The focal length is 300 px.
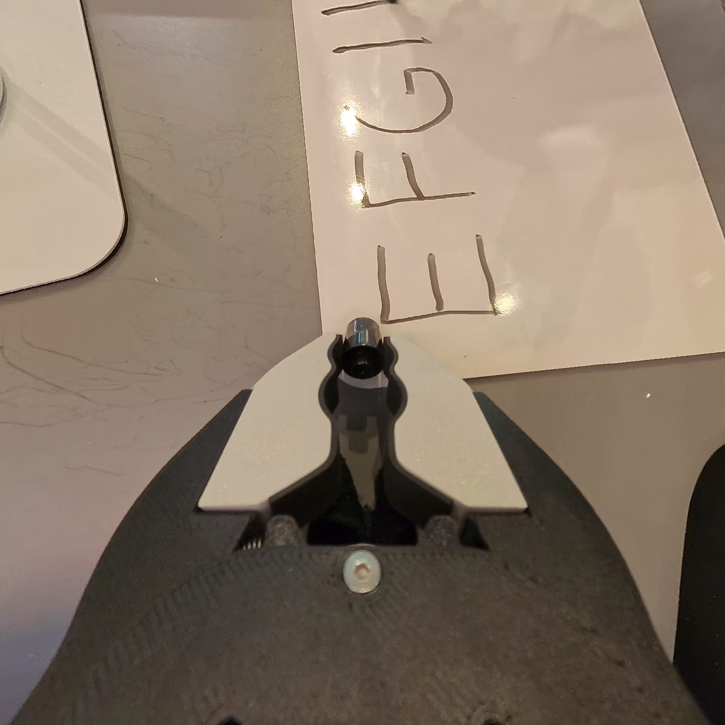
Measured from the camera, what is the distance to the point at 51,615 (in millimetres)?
120

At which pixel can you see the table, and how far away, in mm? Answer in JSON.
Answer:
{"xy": [196, 314], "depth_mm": 147}

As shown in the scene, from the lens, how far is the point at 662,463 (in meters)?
0.147

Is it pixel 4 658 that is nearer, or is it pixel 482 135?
pixel 4 658

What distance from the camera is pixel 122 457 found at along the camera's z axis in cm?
13.3

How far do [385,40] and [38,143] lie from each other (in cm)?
20.0

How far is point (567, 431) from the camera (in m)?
0.147

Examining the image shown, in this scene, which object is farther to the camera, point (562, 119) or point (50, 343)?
point (562, 119)

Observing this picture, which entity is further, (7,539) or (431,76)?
(431,76)

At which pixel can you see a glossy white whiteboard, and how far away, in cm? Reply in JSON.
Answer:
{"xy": [549, 176], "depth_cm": 17.3}

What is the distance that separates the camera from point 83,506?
0.128 meters

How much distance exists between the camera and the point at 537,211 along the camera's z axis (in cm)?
16.9

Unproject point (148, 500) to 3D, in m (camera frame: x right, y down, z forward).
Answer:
(-0.044, 0.029, 0.063)

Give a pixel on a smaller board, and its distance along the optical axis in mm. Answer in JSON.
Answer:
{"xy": [47, 156], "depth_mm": 154}

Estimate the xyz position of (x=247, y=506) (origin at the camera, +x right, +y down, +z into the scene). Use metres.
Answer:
(-0.024, 0.030, 0.062)

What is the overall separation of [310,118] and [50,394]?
7.51 inches

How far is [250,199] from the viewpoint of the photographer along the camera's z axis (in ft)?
0.525

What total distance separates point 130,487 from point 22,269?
0.376 feet

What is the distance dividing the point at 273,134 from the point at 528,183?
145 millimetres

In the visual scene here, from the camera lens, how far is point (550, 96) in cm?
18.4
